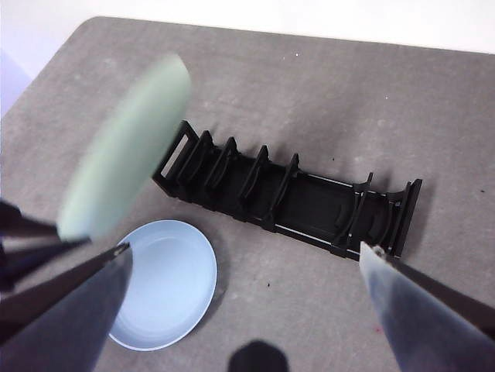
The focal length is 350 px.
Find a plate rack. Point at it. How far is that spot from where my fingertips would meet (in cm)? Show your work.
Where the fingertips would meet: at (253, 252), depth ≈ 13.4 cm
Plate rack: at (290, 193), depth ≈ 57.9 cm
Ahead = object depth − fingertip depth = 57.9 − 13.4 = 44.5 cm
Right of the fingertips ≈ 6.1 cm
Down from the fingertips ≈ -1.2 cm
Distance = √(ahead² + right² + down²) = √(44.5² + 6.1² + (-1.2)²) = 44.9 cm
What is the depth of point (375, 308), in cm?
12.4
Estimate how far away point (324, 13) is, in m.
0.69
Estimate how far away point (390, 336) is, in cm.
11.3
